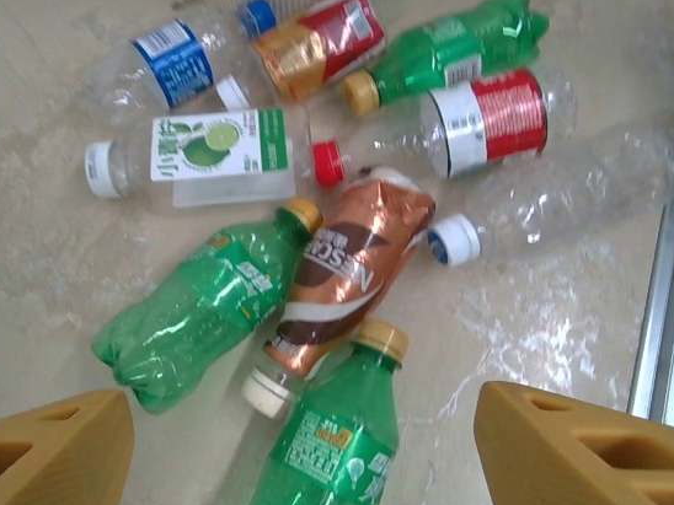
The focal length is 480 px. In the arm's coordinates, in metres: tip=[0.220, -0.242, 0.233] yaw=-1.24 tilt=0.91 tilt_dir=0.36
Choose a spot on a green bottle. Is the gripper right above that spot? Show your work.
Green bottle: at (331, 442)
Where the gripper would land: (310, 439)
Error right in the picture ≈ 0.010 m
Error up in the picture ≈ -0.002 m
Picture right, in the arm's axes = (cos(yaw), sin(yaw)) = (cos(-1.24), sin(-1.24)) = (0.325, -0.946)
Picture up, in the arm's axes = (-sin(yaw), cos(yaw)) = (0.946, 0.325)
Move = error right × picture right + error up × picture up = 0.010 × (0.325, -0.946) + (-0.002) × (0.946, 0.325) = (0.001, -0.010) m
New position = tip + move = (0.220, -0.242) + (0.001, -0.010) = (0.221, -0.252) m
Length of the move = √(0.001² + (-0.010)²) = 0.010 m
Lined up (within 0.02 m)? 0.010 < 0.02, so yes
